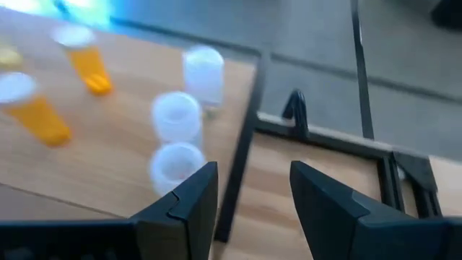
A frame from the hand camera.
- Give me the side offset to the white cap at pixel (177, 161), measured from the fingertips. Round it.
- left 5 centimetres
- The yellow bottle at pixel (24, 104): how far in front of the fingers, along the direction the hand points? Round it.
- 5 centimetres
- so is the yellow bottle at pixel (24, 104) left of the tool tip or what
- yes
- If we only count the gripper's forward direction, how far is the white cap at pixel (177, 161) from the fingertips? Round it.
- 3 centimetres
